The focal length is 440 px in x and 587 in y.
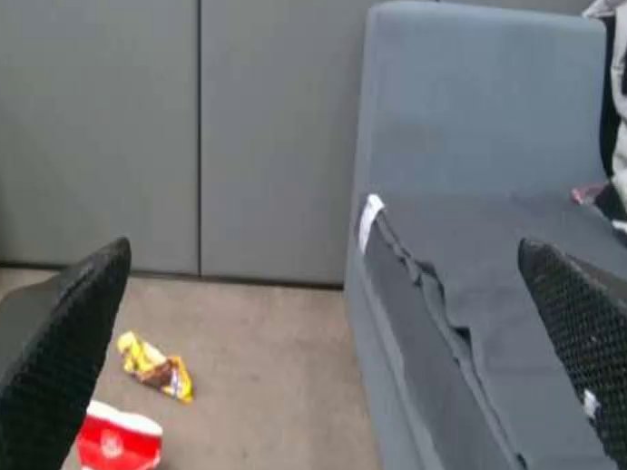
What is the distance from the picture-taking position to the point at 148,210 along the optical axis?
3.884ft

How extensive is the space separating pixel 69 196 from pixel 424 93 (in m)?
0.926

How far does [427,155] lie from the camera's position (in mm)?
971

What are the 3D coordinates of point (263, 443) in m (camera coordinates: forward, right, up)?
(0.780, -0.090, -0.279)

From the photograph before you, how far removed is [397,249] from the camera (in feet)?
2.113

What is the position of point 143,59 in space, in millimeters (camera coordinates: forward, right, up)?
(1066, -418, 325)

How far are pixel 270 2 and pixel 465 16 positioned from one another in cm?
43.5

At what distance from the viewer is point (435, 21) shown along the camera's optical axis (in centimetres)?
93.0

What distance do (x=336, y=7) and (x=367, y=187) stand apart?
340mm

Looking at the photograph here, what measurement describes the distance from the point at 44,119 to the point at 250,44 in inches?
21.70

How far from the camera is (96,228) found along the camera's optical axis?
1.187m

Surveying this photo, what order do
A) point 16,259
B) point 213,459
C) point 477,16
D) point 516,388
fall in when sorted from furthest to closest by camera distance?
point 16,259 > point 477,16 > point 213,459 > point 516,388

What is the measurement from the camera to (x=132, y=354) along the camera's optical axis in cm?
90.7

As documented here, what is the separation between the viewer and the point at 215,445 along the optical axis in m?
0.761

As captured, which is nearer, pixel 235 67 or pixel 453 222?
pixel 453 222

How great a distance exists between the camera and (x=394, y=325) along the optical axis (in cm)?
61.0

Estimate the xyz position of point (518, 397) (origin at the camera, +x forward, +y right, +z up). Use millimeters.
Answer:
(369, 167, -100)

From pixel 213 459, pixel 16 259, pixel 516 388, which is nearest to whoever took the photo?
pixel 516 388

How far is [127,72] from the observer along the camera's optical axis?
1072mm

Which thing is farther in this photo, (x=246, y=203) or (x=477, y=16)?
(x=246, y=203)

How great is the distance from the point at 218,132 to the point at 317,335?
0.463 m

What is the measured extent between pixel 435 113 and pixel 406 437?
0.571 m

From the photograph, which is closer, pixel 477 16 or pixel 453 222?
pixel 453 222
